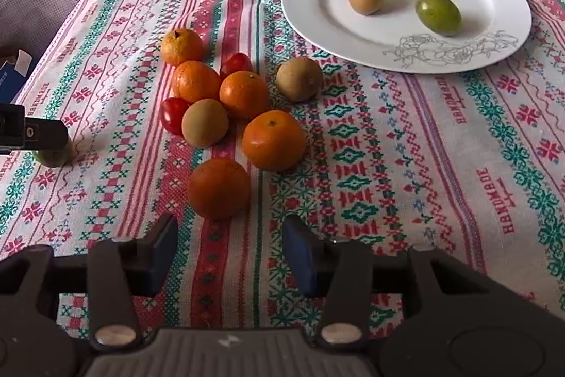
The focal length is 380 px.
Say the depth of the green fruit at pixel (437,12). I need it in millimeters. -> About 216 mm
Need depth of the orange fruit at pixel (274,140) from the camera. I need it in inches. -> About 7.4 in
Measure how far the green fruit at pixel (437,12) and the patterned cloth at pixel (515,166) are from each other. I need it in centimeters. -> About 11.3 cm
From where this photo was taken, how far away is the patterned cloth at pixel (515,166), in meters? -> About 0.157 m
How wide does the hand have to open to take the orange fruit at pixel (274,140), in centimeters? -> About 3.1 cm
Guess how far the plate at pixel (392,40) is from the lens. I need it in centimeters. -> About 24.4 cm
